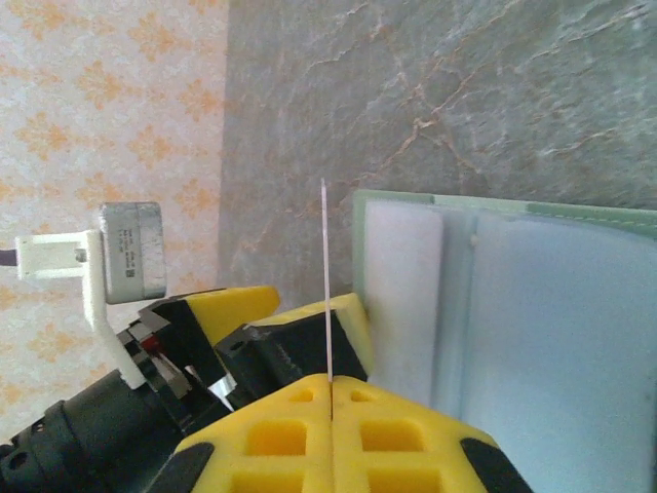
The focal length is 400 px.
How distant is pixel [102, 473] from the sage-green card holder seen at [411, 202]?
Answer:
Approximately 16.9cm
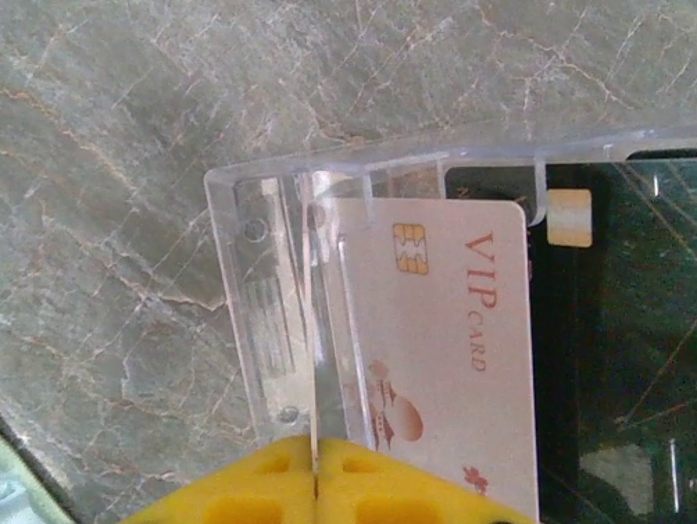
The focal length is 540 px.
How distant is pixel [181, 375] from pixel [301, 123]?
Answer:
Approximately 8.4cm
